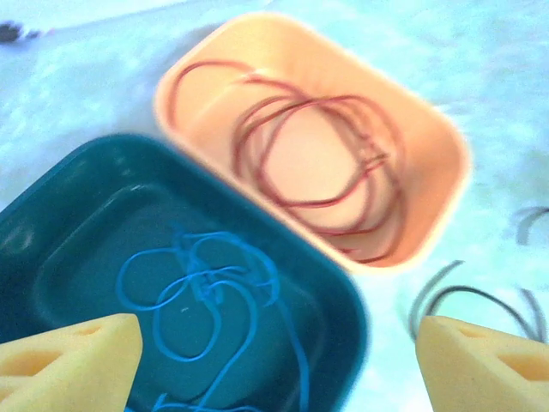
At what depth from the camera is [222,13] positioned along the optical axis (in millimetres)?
390

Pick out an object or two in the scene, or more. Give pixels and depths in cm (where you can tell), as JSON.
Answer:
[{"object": "teal bin", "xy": [78, 223], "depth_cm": 27.0}, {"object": "blue cable", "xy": [202, 296]}, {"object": "red cable", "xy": [317, 164]}, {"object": "orange bin", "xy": [429, 197], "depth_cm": 29.2}]

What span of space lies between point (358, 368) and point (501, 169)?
0.276 meters

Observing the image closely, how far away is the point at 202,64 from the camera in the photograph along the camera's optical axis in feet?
0.957

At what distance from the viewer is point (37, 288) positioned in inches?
9.93

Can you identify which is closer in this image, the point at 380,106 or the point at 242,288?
the point at 242,288

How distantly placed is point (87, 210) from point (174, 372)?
144 mm

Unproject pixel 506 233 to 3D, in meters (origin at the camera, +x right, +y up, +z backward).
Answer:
(0.227, -0.027, -0.326)

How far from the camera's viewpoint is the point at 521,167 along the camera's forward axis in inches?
14.04

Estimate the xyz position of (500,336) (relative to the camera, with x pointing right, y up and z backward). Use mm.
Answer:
(51, -29, -75)

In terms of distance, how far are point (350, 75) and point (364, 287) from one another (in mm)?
190

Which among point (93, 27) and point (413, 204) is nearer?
point (413, 204)

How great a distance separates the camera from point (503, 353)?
6.9 cm

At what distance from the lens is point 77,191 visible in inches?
9.92

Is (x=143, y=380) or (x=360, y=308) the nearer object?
(x=360, y=308)

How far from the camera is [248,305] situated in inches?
10.62

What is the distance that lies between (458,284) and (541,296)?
0.264ft

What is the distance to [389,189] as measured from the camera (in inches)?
12.73
